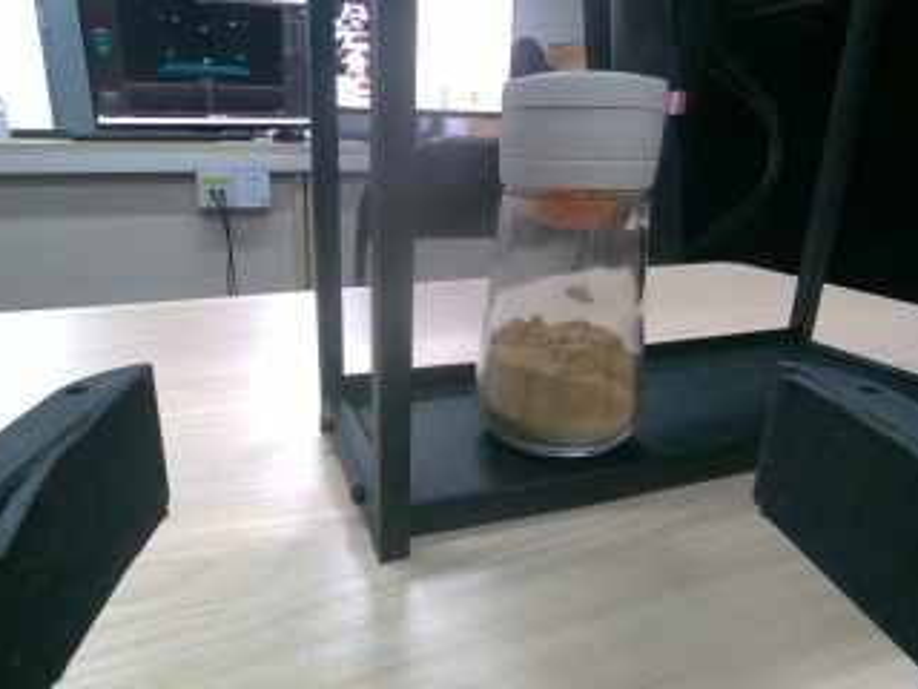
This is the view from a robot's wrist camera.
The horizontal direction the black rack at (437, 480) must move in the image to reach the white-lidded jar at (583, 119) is right.
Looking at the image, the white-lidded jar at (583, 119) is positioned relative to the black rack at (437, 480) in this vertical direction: up.
